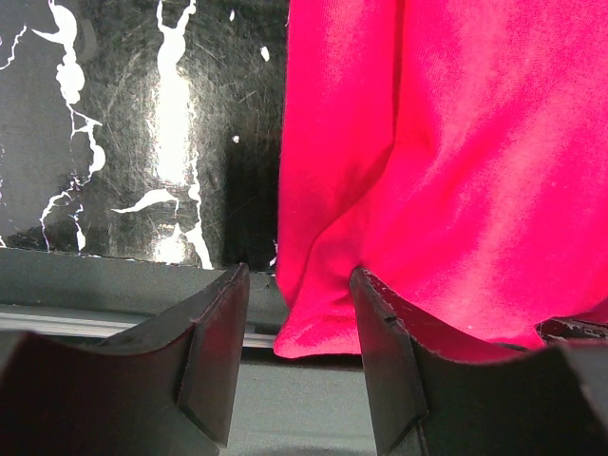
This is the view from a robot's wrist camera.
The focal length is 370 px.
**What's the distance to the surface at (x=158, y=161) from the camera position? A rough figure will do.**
About 0.13 metres

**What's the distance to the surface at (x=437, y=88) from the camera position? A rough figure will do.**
About 0.12 metres

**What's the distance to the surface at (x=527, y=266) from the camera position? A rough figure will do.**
About 0.16 metres

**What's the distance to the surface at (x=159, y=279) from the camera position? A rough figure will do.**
About 0.15 metres

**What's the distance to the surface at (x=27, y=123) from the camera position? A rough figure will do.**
About 0.12 metres

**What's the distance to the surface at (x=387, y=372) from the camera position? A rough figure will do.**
About 0.09 metres

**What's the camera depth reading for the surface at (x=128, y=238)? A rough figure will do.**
About 0.14 metres

